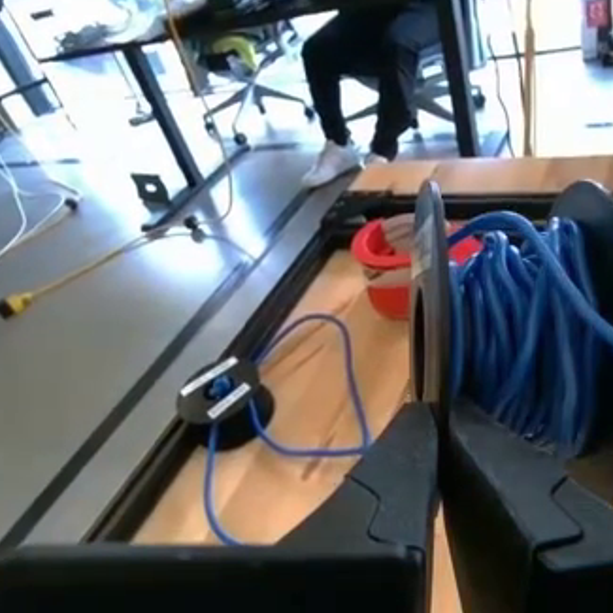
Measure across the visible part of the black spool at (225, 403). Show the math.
True span ≈ 6.2 cm
Edges: (187, 423), (263, 385)
Span in the image = √((263 - 187)² + (423 - 385)²) = 85 px
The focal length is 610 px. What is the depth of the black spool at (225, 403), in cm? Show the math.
Depth = focal length · true span / span in the image = 610 · 6.2 / 85 = 44.5 cm
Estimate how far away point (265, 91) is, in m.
3.499
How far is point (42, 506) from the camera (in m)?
1.704
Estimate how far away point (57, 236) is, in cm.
320.5
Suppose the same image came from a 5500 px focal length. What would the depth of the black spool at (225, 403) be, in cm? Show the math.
Depth = focal length · true span / span in the image = 5500 · 6.2 / 85 = 401.2 cm
